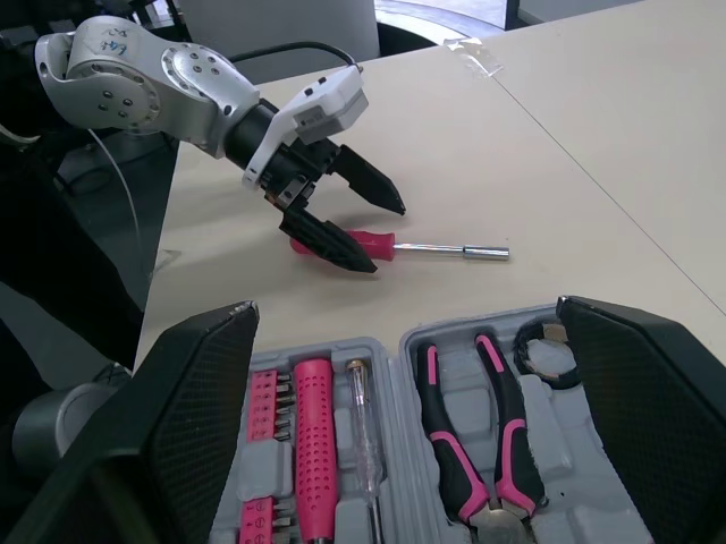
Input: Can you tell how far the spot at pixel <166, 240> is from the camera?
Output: about 43.0 centimeters
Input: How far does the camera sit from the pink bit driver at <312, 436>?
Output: about 24.0 centimeters
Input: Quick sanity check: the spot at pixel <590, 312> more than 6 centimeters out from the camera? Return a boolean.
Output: true
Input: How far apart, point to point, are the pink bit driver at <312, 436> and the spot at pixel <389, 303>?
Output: about 12.7 centimeters
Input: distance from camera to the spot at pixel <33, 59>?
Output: about 28.8 centimeters
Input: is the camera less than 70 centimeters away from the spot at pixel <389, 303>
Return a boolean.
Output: true
